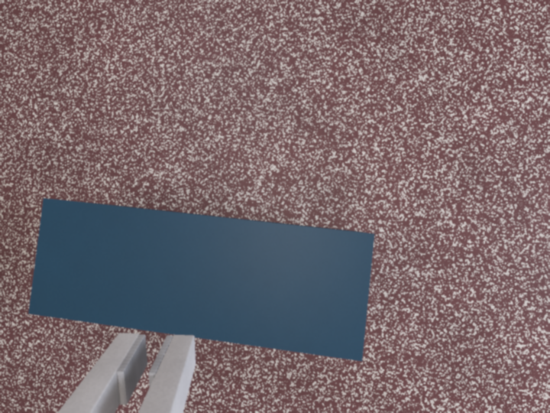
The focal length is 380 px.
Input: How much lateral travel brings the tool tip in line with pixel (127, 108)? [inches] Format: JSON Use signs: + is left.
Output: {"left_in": 2.2}
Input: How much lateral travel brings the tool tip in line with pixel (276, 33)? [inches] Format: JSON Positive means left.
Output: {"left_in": -1.3}
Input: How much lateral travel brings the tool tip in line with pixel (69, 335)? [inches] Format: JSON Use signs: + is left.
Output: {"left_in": 3.5}
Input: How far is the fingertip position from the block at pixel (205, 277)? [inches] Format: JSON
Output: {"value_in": 1.7}
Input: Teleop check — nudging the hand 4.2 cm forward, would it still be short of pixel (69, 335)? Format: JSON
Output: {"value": true}
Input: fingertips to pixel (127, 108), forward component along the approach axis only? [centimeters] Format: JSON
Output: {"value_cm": 13.4}
